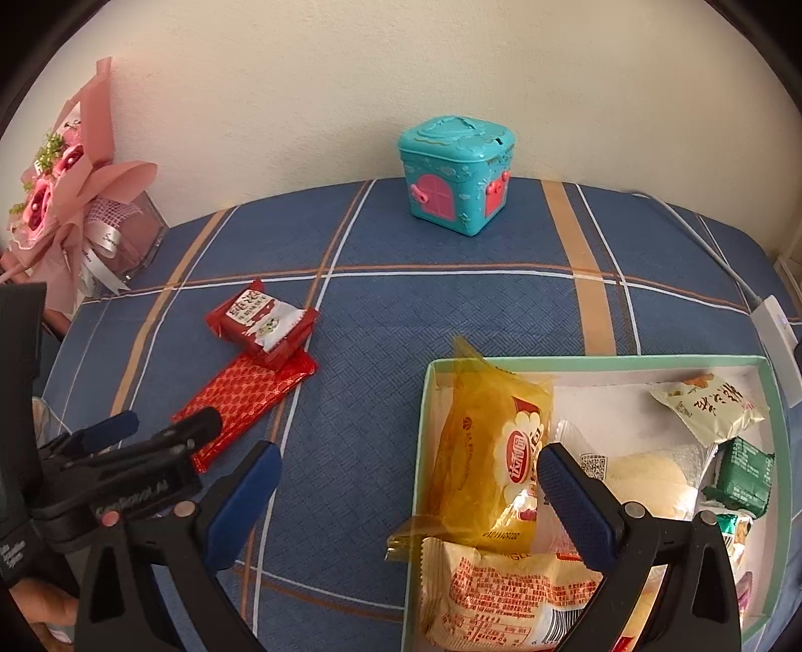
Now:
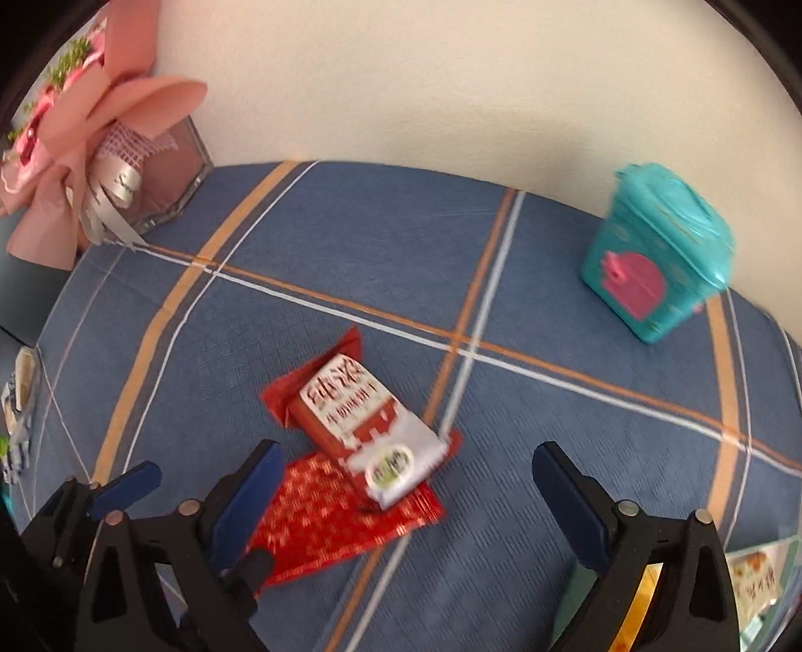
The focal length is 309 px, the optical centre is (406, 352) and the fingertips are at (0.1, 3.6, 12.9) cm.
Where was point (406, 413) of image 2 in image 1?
[279, 302]
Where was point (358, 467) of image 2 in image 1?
[252, 332]
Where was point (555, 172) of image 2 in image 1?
[391, 157]
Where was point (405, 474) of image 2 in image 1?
[276, 327]
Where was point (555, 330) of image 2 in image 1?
[388, 247]
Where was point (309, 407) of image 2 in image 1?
[230, 317]
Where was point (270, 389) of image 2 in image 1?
[210, 316]
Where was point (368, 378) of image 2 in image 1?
[262, 295]
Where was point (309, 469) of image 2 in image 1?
[235, 364]
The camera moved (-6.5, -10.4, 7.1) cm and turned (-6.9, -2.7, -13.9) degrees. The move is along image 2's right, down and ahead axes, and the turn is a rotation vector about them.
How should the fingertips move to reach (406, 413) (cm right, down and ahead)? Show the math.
Same point in image 1: (279, 302)
Lens distortion: small
With the camera's turn undone = (279, 302) rotated by (6.9, 2.7, 13.9) degrees = (312, 236)
Disparity in y = 236 - 413 = -177 px
Pixels from centre = 236 - 352 = -116 px
Depth = (focal length * move down - pixels from centre * move ahead) / disparity = (309 * (-10.4) - (-116) * 7.1) / (-177) = (-3213.6 - (-823.6)) / (-177) = -2390 / (-177) = 13.5 cm
Right of the camera = (x - centre x) * depth / focal length = (406 - 406) * 13.5 / 309 = 0.0 cm
Down from the camera = (y - centre y) * depth / focal length = (413 - 352) * 13.5 / 309 = 2.7 cm
Offset = (right, down, depth) - fingertips = (0.0, 2.7, 13.5) - (0.1, 3.6, 12.9) = (-0.1, -0.9, 0.6) cm
Between the fingers? maybe
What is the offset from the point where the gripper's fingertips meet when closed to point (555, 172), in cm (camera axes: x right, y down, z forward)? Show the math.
Same point in image 1: (391, 157)
Lens distortion: too large to triangulate
Depth by eye ≈ 19.5 cm
Right of the camera ≈ 11.9 cm
Down from the camera ≈ -14.4 cm
Offset = (right, down, depth) - fingertips = (11.9, -14.4, 19.5) - (0.1, 3.6, 12.9) = (11.8, -18.0, 6.6) cm
Between the fingers? no
